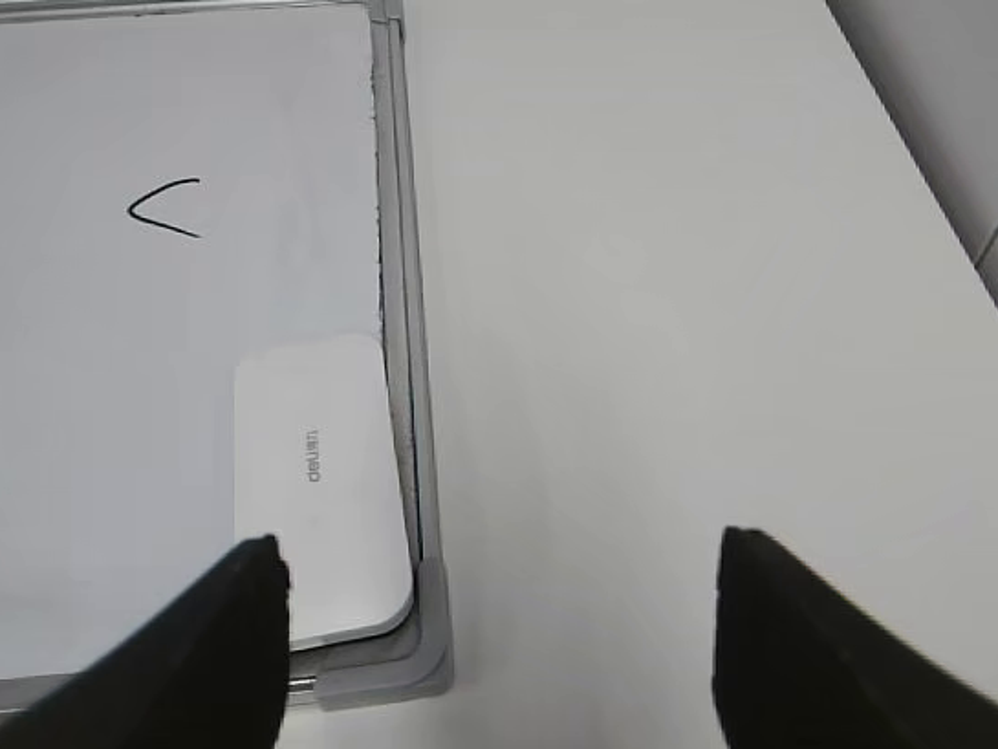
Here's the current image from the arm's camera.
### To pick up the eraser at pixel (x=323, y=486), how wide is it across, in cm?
Roughly 6.2cm.

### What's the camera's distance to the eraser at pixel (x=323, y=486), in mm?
Roughly 347mm.

